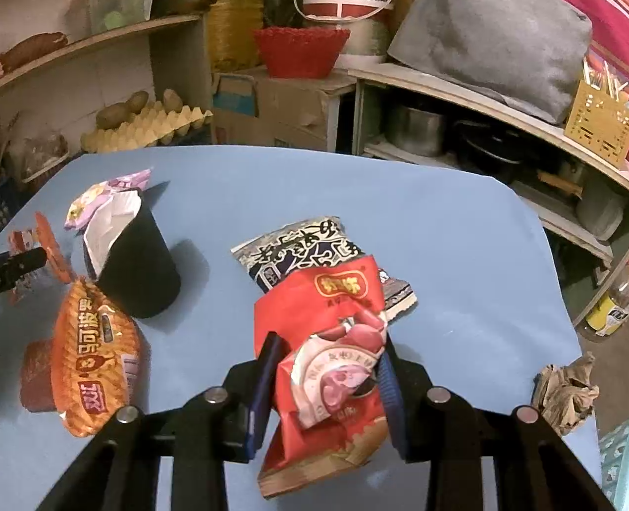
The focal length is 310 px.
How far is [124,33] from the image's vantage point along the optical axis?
0.388m

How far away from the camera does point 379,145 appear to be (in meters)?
0.725

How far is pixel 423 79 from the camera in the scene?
558 mm

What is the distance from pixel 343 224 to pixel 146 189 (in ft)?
0.773

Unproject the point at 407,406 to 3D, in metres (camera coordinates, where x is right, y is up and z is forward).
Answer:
(0.025, -0.040, 0.072)

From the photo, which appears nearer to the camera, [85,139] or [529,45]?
[529,45]

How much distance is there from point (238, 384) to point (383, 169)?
315mm

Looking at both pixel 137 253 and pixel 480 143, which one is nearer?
pixel 137 253

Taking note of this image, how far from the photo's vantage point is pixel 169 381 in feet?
0.540

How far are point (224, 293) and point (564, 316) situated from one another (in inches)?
11.26

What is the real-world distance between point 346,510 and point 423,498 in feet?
0.138

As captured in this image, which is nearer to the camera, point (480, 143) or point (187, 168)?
point (187, 168)

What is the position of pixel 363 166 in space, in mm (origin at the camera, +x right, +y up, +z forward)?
(57, 105, 348)

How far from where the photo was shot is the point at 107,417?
119 mm

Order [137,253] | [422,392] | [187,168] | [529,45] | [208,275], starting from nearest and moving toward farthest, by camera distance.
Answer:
[422,392] < [137,253] < [208,275] < [187,168] < [529,45]

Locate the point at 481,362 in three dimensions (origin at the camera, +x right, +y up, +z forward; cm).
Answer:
(11.3, -7.3, 17.5)

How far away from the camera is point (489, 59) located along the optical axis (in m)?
0.475

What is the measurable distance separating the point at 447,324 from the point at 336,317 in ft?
0.416

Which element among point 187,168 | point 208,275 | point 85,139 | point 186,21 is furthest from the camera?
point 85,139

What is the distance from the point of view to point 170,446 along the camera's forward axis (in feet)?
0.205

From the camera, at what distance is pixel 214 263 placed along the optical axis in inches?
9.38

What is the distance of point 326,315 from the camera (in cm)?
11.3

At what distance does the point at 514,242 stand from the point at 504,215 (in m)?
0.045
